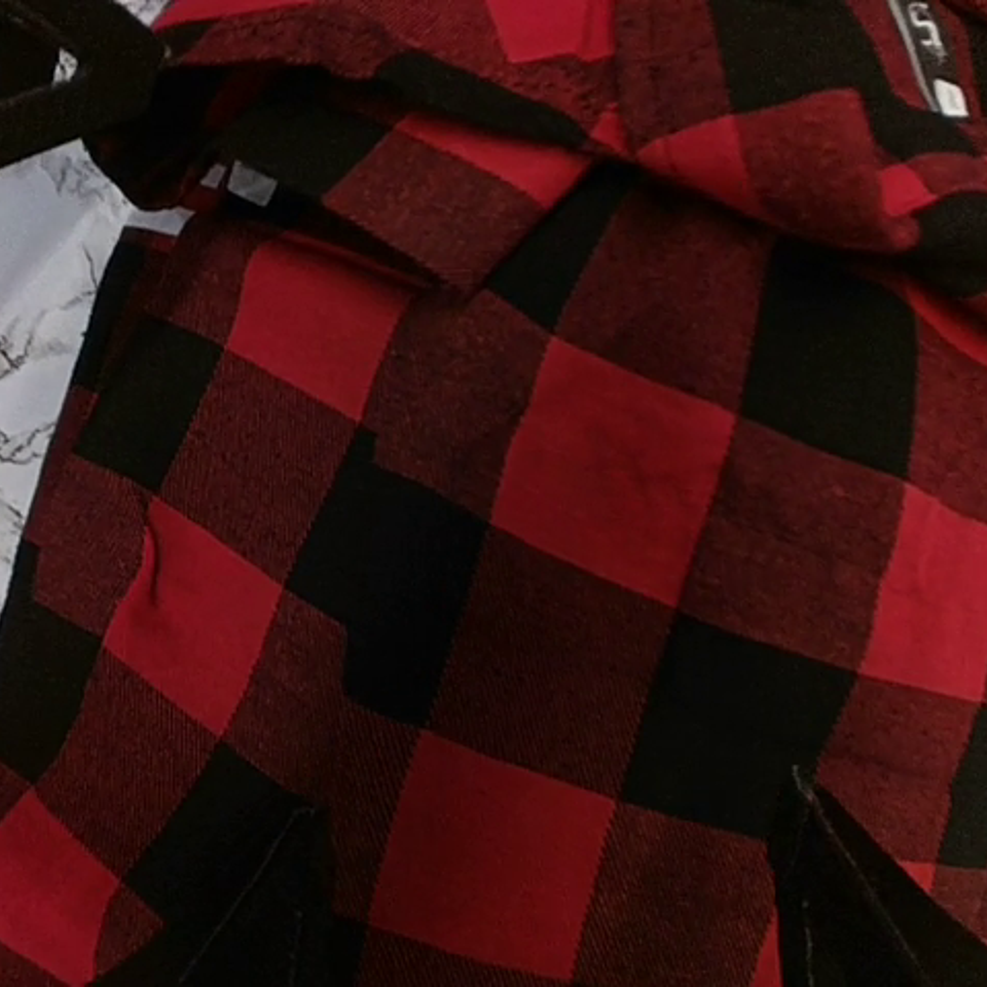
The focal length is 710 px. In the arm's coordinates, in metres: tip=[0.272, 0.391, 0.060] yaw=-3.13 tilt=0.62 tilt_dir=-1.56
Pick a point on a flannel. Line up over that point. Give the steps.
Flannel: pixel (624, 457)
Where the gripper would land: (534, 799)
Error right in the image ≈ 0.017 m
Error up in the image ≈ 0.062 m
Image right, in the arm's axes = (cos(yaw), sin(yaw)) = (cos(-3.13), sin(-3.13)) = (-1.000, -0.012)
Image up, in the arm's axes = (-sin(yaw), cos(yaw)) = (0.012, -1.000)
Move = error right * image right + error up * image up = 0.017 * (-1.000, -0.012) + 0.062 * (0.012, -1.000) = (-0.016, -0.062) m
Goal = tip + move = (0.272, 0.391) + (-0.016, -0.062) = (0.256, 0.329) m
Distance to move = sqrt((-0.016)^2 + (-0.062)^2) = 0.064 m
Lined up before the move (within 0.02 m)? 0.064 >= 0.02, so no
